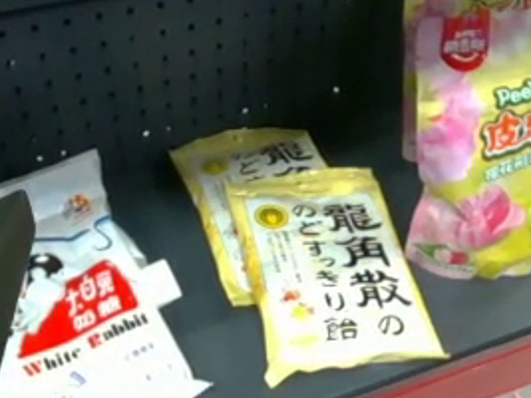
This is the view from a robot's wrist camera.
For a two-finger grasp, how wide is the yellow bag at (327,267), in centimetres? 12.3 cm
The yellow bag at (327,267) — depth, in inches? 19.4 in
